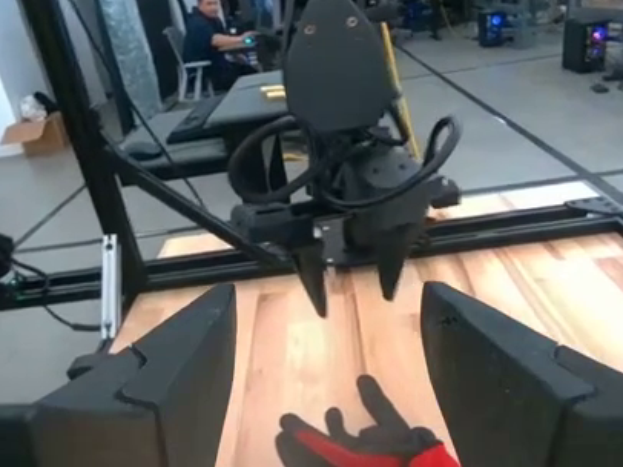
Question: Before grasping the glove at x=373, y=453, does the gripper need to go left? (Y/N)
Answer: N

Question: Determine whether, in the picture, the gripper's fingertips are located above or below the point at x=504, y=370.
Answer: above

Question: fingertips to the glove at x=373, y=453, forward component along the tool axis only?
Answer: roughly 0.20 metres

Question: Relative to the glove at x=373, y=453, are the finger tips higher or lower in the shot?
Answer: higher

